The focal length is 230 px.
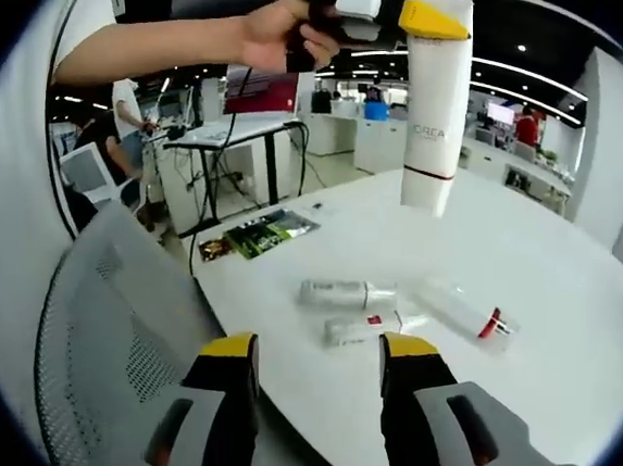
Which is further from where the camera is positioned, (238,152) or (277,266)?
(238,152)

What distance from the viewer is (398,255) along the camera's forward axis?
378mm

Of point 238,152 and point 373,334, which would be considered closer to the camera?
point 373,334

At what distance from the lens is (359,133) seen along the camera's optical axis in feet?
9.469

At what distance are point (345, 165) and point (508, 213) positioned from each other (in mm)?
2963

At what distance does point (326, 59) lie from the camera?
18.2 cm

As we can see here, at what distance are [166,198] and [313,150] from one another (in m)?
2.811

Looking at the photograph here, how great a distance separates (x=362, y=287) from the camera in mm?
275

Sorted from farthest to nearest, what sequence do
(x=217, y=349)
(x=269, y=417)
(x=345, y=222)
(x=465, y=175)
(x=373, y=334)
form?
(x=465, y=175)
(x=345, y=222)
(x=373, y=334)
(x=269, y=417)
(x=217, y=349)

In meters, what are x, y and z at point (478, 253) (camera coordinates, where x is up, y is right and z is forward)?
(-0.041, 0.338, 0.376)

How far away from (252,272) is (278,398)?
19.6cm

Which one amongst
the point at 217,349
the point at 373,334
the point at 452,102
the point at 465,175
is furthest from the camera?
the point at 465,175

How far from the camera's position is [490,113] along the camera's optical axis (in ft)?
10.295

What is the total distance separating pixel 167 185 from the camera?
1472mm

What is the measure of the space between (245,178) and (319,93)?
2.256m

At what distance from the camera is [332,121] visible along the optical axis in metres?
3.428

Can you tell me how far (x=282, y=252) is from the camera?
382mm

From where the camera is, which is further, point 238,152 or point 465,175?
point 238,152

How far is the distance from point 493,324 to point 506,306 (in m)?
0.106

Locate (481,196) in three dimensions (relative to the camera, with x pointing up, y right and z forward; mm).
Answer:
(133, 593, 642)

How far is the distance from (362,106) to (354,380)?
338.5 cm

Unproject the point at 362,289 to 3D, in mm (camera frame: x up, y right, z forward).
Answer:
(-70, 63, 274)

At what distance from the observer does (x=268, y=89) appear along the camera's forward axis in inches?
21.89
